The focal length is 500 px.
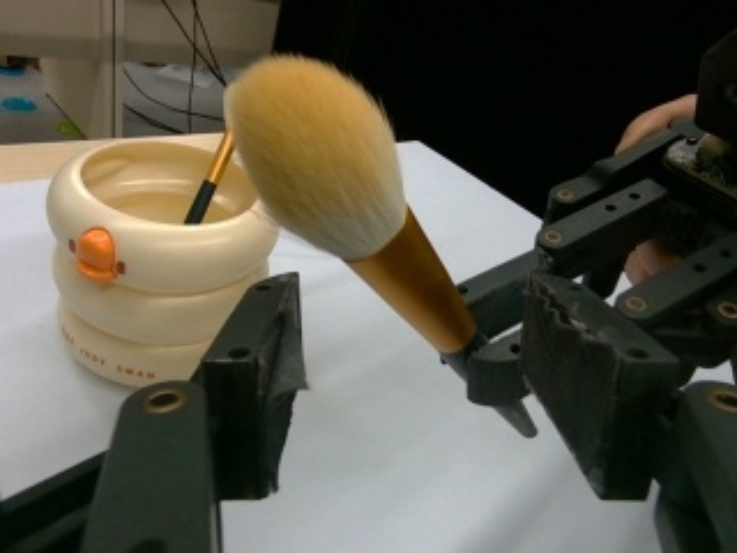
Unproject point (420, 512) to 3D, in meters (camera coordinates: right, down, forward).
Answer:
(0.026, 0.116, 0.245)

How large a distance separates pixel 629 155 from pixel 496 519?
0.187 m

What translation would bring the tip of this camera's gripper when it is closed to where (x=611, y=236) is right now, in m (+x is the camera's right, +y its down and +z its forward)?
(0.067, -0.020, 0.045)

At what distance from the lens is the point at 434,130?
1224mm

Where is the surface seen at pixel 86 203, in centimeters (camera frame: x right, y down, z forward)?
(-11.5, -2.9, 20.3)

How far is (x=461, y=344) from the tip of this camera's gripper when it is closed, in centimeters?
2.1

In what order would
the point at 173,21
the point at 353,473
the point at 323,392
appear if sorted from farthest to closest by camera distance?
the point at 173,21 > the point at 323,392 > the point at 353,473

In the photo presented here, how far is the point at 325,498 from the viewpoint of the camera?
0.778 ft

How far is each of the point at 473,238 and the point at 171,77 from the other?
7.396 feet

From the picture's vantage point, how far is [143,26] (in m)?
1.499

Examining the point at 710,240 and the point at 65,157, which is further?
the point at 65,157

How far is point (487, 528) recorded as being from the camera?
0.248m

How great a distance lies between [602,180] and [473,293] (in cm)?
6.4

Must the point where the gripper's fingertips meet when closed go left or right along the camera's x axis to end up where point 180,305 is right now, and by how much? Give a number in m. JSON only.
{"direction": "left", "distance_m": 0.094}

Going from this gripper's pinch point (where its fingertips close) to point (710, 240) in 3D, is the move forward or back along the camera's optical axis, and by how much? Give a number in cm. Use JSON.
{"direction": "forward", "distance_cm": 4.1}

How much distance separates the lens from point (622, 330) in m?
0.076

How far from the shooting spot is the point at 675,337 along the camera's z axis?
0.130 m

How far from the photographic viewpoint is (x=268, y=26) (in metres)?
1.732

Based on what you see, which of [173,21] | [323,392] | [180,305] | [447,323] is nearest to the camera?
[447,323]

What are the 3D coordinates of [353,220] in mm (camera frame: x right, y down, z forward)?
(-2, -9, 81)

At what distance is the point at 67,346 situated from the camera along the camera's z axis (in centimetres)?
24.6

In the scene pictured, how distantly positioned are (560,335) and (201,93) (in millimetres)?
2461

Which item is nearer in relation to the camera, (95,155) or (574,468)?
(95,155)

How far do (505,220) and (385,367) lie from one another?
293mm

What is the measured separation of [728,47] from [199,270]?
0.200 meters

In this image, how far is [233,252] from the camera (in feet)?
0.723

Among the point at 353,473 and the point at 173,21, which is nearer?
the point at 353,473
